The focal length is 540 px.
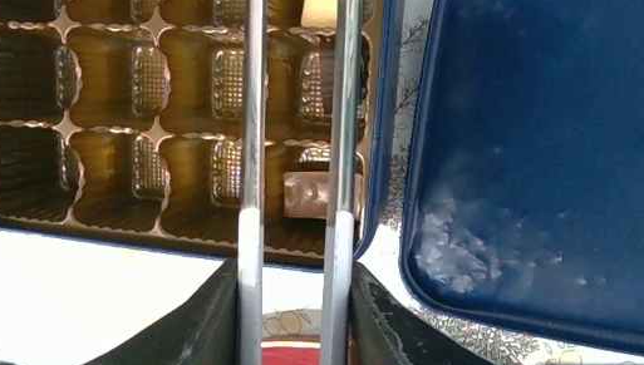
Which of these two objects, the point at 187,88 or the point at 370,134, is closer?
the point at 370,134

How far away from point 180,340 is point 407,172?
0.569ft

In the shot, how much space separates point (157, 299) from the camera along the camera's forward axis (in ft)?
0.95

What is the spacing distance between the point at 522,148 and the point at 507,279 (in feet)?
0.19

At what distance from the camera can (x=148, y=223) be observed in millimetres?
233

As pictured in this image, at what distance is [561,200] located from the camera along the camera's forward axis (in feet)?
0.78

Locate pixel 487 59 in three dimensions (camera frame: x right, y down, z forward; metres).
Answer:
(0.070, -0.052, 0.236)

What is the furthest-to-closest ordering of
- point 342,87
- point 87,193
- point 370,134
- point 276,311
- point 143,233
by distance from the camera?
point 276,311, point 87,193, point 143,233, point 370,134, point 342,87

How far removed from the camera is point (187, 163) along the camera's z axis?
0.25 meters

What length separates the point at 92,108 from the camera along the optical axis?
23.9 cm

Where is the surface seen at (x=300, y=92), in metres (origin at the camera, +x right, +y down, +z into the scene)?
(-0.010, -0.041, 0.248)

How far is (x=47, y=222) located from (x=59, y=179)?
0.04 metres

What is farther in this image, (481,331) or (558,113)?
(481,331)

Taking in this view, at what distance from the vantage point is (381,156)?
20.1 centimetres

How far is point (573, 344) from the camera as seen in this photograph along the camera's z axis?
0.788 feet

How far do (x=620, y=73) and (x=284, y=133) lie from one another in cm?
14.0

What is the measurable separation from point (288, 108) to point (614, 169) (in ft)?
0.46

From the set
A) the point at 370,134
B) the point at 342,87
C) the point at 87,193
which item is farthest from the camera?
the point at 87,193

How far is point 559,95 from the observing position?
0.761 feet

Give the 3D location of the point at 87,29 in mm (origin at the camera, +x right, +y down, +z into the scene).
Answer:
(-98, -64, 225)

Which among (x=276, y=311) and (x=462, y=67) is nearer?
(x=462, y=67)

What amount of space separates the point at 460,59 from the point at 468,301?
109 millimetres

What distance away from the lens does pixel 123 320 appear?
0.30m
